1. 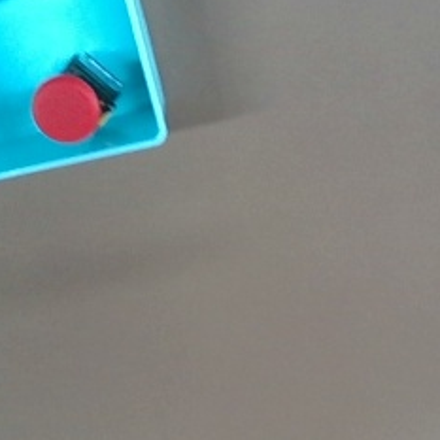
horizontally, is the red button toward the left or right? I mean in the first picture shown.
Left.
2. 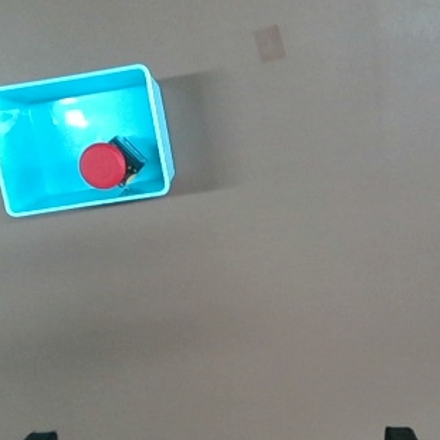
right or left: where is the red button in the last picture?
Left.
